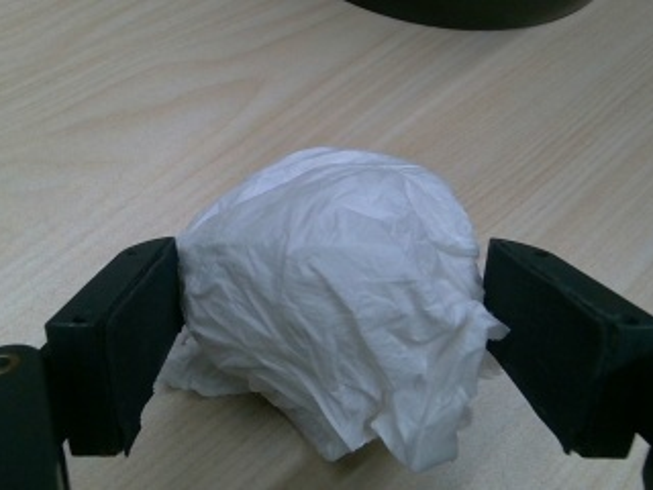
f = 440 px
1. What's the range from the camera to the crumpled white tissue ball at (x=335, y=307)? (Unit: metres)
0.074 metres
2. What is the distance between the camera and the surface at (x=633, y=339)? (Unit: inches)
2.6 inches
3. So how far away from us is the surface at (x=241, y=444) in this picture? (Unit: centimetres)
10.5 centimetres
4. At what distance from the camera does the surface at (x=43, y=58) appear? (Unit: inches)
5.9 inches
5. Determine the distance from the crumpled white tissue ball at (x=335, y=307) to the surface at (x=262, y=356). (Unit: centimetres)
1.7 centimetres
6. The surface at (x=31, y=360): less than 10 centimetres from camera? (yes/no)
yes
